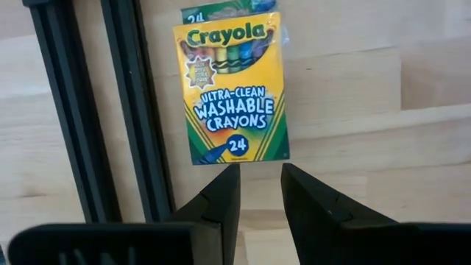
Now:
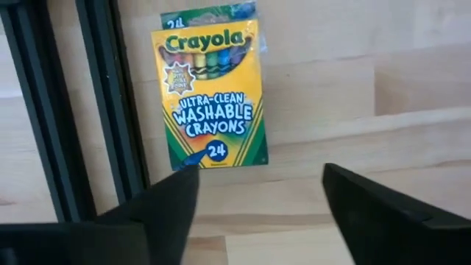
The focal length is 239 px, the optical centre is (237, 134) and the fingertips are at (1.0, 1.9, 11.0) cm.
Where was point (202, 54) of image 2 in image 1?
[224, 48]
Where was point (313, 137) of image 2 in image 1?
[336, 132]
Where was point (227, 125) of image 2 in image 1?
[248, 119]
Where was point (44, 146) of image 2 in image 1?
[71, 142]
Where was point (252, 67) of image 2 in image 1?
[274, 60]
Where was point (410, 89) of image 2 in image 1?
[439, 82]
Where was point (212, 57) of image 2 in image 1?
[233, 50]
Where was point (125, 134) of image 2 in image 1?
[147, 129]
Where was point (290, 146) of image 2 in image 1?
[312, 141]
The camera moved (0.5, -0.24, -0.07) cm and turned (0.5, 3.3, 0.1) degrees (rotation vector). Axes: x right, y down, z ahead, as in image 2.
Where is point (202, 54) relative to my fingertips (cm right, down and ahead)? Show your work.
Same point in image 1: (224, 48)
Lens distortion: small
With the camera's turn undone = (224, 48) rotated by (-0.5, -3.3, -0.1) degrees = (210, 50)
Parallax in x = 210 - 202 = 8 px, too small to triangulate
Depth by eye ≈ 15.9 cm
Right of the camera = (x - centre x) × depth / focal length = (202 - 237) × 15.9 / 239 = -2.3 cm
Down from the camera = (y - centre y) × depth / focal length = (54 - 134) × 15.9 / 239 = -5.3 cm
Offset = (right, down, depth) - fingertips = (-2.3, -5.3, 15.9) - (1.0, 1.9, 11.0) = (-3.3, -7.2, 4.9) cm
If I closed now, would that point be between the fingertips? no
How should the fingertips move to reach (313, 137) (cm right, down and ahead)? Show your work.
Same point in image 1: (336, 132)
Lens distortion: small
With the camera's turn undone = (336, 132) rotated by (-0.5, -3.3, -0.1) degrees = (320, 134)
Parallax in x = 320 - 313 = 7 px, too small to triangulate
Depth by eye ≈ 19.6 cm
Right of the camera = (x - centre x) × depth / focal length = (313 - 237) × 19.6 / 239 = 6.2 cm
Down from the camera = (y - centre y) × depth / focal length = (137 - 134) × 19.6 / 239 = 0.2 cm
Offset = (right, down, depth) - fingertips = (6.2, 0.2, 19.6) - (1.0, 1.9, 11.0) = (5.2, -1.7, 8.6) cm
If I closed now, would that point be between the fingertips? no
